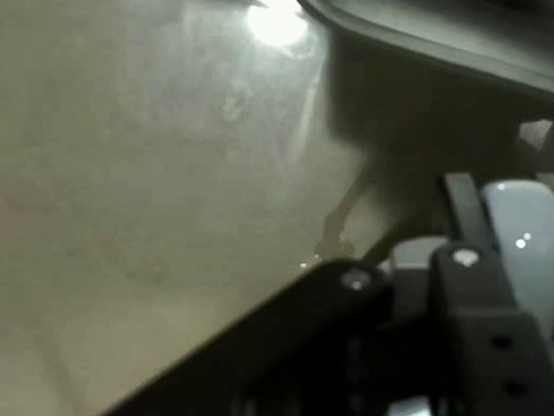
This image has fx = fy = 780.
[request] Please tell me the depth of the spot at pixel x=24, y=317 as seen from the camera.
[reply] 9.4 inches
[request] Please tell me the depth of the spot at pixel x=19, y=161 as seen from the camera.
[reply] 8.6 inches
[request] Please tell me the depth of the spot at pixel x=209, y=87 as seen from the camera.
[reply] 7.9 inches
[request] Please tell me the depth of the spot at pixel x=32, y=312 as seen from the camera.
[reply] 9.4 inches
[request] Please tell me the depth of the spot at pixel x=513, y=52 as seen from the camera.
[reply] 10.0 inches
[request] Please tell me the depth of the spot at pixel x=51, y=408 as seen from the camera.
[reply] 9.9 inches
